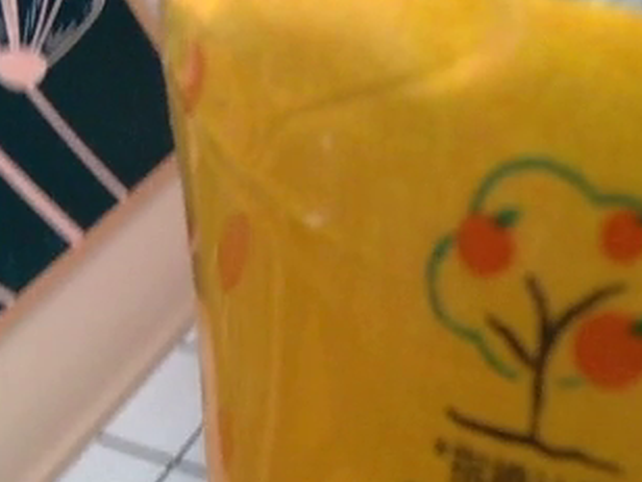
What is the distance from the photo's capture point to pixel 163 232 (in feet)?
2.527

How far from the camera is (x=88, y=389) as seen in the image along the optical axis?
2.370ft

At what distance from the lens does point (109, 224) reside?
2.400 ft

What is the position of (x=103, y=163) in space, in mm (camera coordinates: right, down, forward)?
(-179, -64, 725)

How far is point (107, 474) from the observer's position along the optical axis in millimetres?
639

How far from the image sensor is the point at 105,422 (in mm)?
692

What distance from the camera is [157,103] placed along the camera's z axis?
0.760 metres

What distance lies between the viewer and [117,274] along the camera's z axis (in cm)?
73.8

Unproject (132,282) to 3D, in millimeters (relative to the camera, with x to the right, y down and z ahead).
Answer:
(-161, 36, 748)

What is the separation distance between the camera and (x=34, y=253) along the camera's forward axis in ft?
2.250

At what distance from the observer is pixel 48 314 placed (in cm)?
69.6

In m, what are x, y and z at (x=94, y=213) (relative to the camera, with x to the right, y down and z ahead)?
(-0.185, -0.022, 0.722)

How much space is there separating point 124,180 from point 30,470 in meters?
0.246
